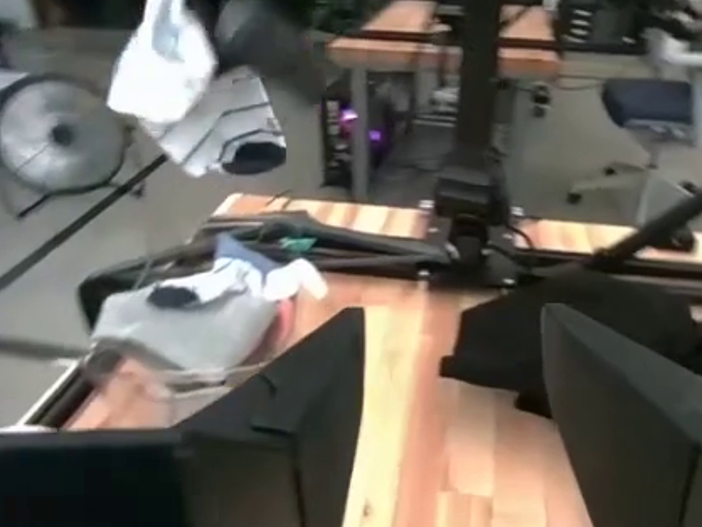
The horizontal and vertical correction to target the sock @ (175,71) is 13.8 cm to the left and 4.0 cm up.
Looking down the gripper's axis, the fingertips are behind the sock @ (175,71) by 20.9 cm.
